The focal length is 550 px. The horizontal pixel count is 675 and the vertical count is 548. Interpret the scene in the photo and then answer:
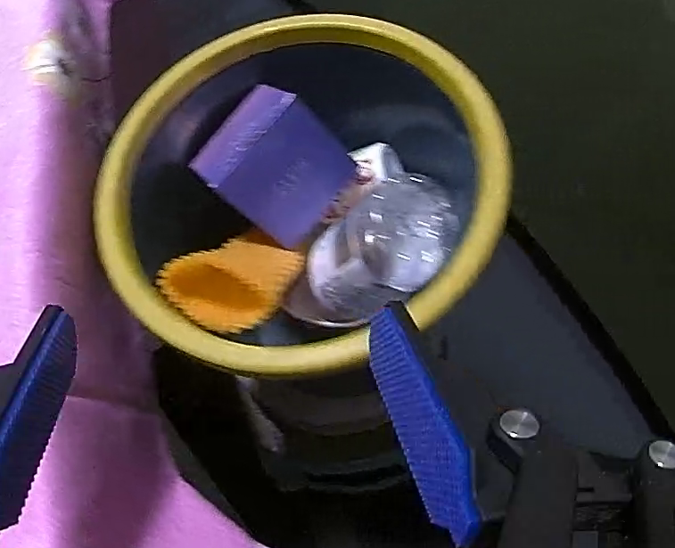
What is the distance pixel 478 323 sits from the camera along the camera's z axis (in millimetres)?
949

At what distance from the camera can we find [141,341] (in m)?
0.326

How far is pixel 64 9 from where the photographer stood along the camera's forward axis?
1.145 ft

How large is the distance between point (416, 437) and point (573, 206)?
70.8 cm

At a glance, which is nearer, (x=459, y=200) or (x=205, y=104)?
(x=459, y=200)

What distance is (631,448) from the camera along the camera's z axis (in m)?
0.820

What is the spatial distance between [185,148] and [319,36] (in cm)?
12.3

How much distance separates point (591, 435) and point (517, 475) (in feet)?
2.974

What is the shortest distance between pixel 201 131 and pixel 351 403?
28.8 centimetres

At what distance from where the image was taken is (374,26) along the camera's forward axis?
0.338 meters

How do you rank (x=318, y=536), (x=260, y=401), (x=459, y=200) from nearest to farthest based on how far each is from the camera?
(x=459, y=200) < (x=260, y=401) < (x=318, y=536)

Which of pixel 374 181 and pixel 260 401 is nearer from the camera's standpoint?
pixel 374 181

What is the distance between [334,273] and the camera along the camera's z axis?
0.336 metres

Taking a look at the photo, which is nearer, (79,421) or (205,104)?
(79,421)

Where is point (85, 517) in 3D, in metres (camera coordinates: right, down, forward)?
(-0.103, 0.113, 0.209)

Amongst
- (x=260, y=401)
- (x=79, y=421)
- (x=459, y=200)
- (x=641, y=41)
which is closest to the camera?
(x=79, y=421)

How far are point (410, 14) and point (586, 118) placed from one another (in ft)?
1.203

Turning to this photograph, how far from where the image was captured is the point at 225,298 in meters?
0.317

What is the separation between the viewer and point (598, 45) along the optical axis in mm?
482

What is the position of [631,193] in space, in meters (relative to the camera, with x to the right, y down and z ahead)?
(0.353, -0.077, 0.579)

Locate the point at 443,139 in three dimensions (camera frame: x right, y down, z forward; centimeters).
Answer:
(7.2, -8.6, 35.1)

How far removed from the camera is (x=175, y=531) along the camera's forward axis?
262 mm

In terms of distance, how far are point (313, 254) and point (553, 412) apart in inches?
26.96
